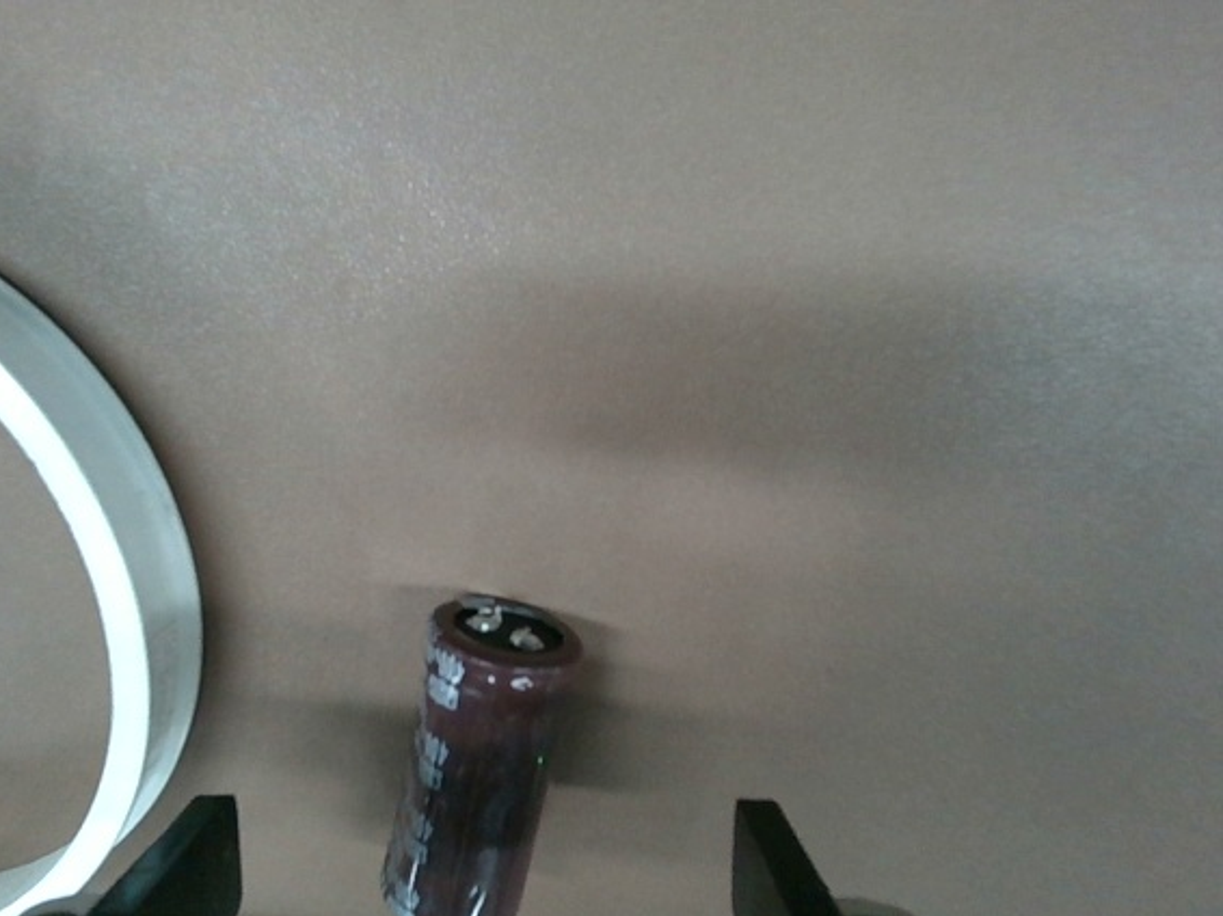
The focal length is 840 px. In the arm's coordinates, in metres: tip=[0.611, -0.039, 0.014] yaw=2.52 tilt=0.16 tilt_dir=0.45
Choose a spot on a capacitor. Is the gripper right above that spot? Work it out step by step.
Capacitor: at (500, 657)
Where the gripper would land: (485, 844)
Offset right in the image ~ 0.005 m
Offset up in the image ~ 0.042 m
Image right, in the arm's axes = (cos(yaw), sin(yaw)) = (cos(2.52), sin(2.52)) = (-0.813, 0.582)
Image up, in the arm's axes = (-sin(yaw), cos(yaw)) = (-0.582, -0.813)
Move = offset right * image right + offset up * image up = 0.005 * (-0.813, 0.582) + 0.042 * (-0.582, -0.813) = (-0.029, -0.031) m
New position = tip + move = (0.611, -0.039) + (-0.029, -0.031) = (0.582, -0.070) m
Distance to move = sqrt((-0.029)**2 + (-0.031)**2) = 0.042 m
Lined up (within 0.02 m)? 0.042 >= 0.02, so no
